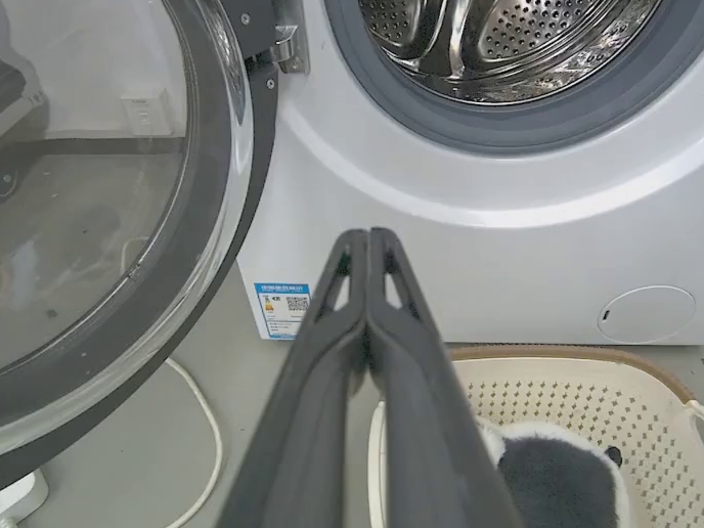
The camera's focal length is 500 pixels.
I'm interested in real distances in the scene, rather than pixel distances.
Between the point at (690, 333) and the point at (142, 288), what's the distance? 633 mm
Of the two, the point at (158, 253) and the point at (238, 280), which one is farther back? the point at (238, 280)
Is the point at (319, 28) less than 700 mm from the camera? yep
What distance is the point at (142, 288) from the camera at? 345 mm
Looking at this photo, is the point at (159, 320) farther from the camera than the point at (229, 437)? nope
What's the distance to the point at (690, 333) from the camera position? 614 mm
